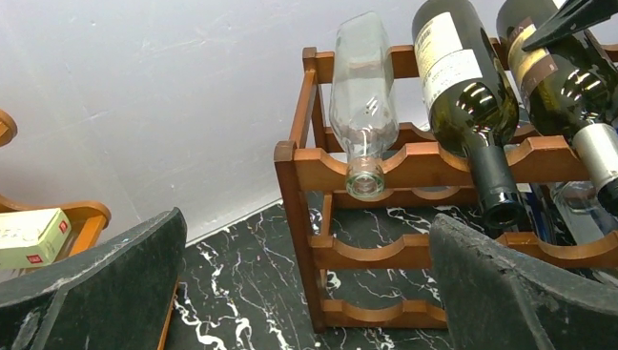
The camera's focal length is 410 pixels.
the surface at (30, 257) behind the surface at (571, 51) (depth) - 79 millimetres.
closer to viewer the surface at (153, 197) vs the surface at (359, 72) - The surface at (359, 72).
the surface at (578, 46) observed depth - 348 millimetres.
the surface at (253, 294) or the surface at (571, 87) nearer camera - The surface at (571, 87).
